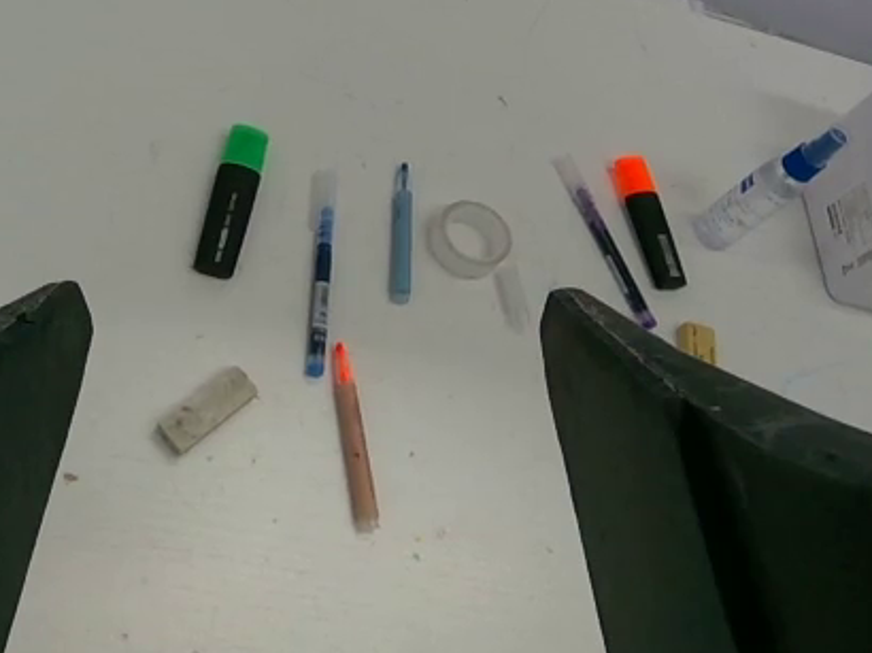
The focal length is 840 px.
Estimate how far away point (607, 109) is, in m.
0.675
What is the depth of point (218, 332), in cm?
48.2
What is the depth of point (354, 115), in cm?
59.5
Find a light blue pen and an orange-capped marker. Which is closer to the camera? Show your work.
Light blue pen: at (326, 181), depth ≈ 55.9 cm
Orange-capped marker: at (634, 179), depth ≈ 62.5 cm
Depths: 55.9 < 62.5
Closer: light blue pen
